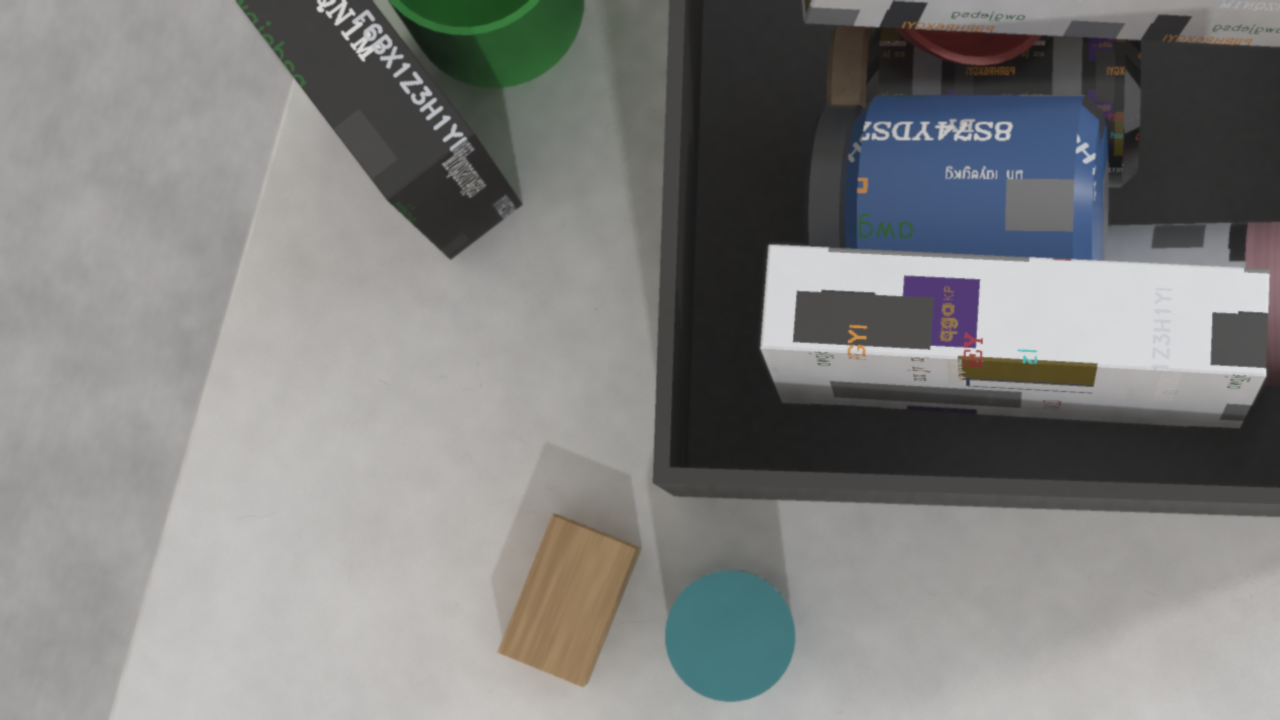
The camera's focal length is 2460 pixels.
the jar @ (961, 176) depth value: 86 cm.
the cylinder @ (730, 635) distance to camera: 97 cm.
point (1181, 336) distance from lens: 78 cm.
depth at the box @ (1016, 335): 79 cm.
